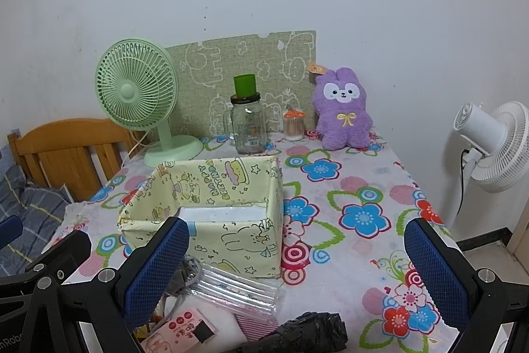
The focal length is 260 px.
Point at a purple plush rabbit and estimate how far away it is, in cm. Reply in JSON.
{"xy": [339, 95], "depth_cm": 61.6}
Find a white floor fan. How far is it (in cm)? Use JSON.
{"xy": [504, 139], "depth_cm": 55.6}
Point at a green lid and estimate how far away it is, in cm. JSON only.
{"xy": [244, 84], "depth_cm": 56.8}
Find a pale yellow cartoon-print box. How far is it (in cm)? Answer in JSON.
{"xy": [241, 245], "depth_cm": 25.9}
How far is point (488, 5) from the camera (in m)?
0.589
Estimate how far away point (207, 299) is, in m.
0.235
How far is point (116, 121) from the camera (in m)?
0.506
